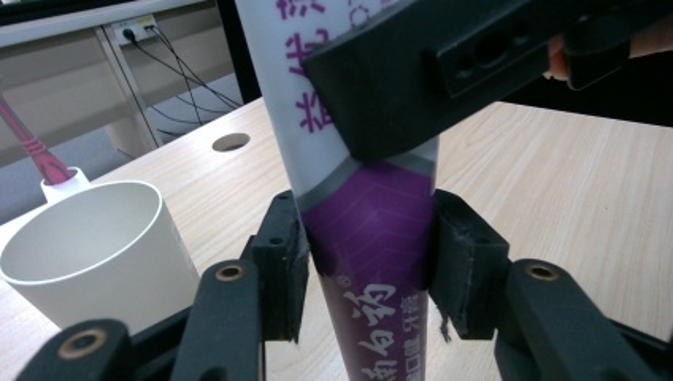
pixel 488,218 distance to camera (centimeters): 28
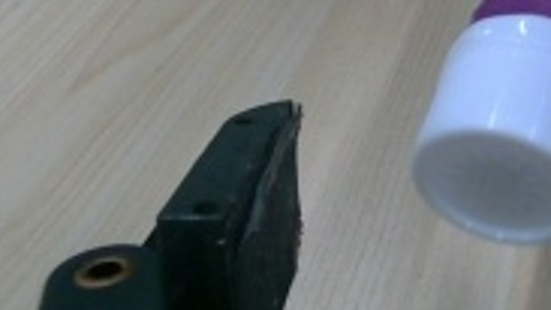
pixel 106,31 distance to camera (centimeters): 25
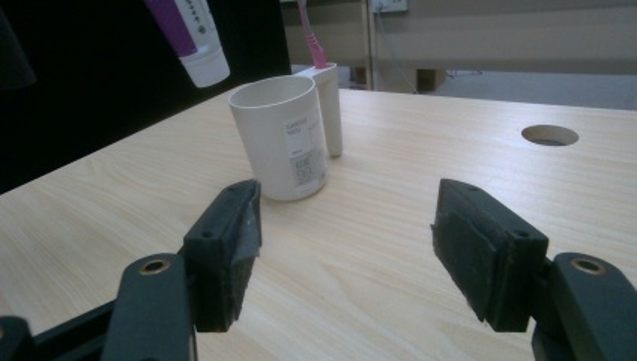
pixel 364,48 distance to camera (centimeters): 167
